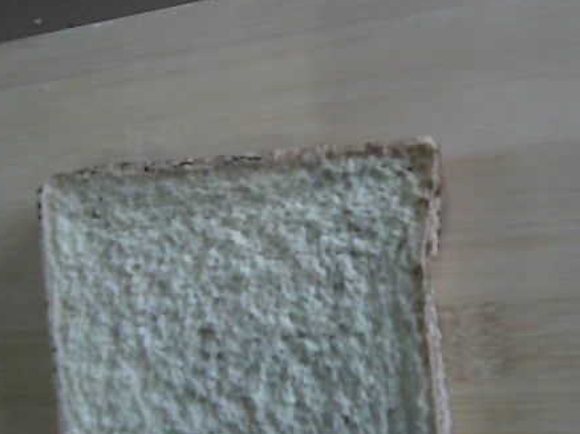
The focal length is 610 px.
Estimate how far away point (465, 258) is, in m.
0.157
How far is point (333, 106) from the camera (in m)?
0.170
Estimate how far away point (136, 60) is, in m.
0.186
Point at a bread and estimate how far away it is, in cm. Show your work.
Pixel: (244, 320)
Edge pixels: (51, 337), (436, 322)
Apparent size = √((436 − 51)² + (337 − 322)²) = 385 px
Physical size ≈ 10.3 cm
Depth = focal length × physical size / apparent size = 610 × 10.3 / 385 = 16.3 cm
